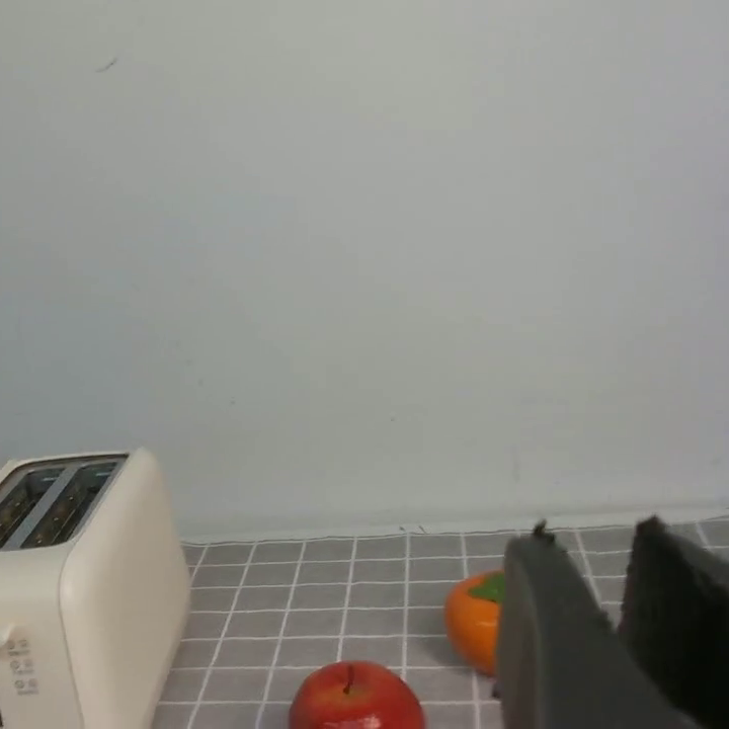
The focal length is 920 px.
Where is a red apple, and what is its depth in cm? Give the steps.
Pixel: (353, 698)
Edges: (296, 695), (415, 695)
Size in the image = 415 − 296 = 119 px
Real size ≈ 6.7 cm
Depth = focal length × real size / size in the image = 920 × 6.7 / 119 = 51.8 cm
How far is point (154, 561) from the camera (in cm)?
63.0
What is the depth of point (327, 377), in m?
0.787
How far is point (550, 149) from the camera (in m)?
0.688
